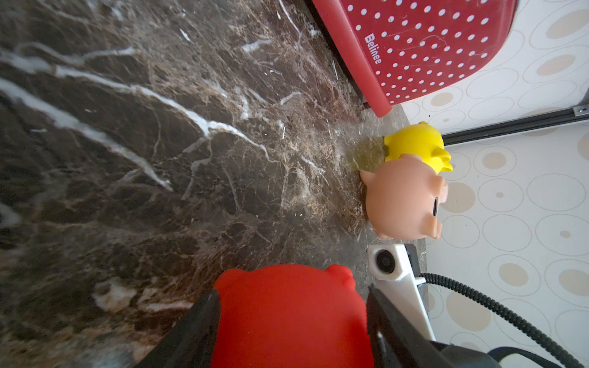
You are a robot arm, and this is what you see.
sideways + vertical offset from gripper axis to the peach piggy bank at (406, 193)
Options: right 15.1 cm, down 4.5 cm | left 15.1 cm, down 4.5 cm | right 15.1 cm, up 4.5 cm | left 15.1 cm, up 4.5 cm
right 15.1 cm, down 4.5 cm
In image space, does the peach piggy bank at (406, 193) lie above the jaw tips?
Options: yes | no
yes
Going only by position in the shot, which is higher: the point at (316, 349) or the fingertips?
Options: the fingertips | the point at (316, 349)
the fingertips
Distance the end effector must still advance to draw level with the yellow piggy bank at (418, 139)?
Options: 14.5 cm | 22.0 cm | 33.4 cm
33.4 cm
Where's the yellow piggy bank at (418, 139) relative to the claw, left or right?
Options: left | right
right
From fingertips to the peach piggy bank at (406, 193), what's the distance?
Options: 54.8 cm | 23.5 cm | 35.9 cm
23.5 cm
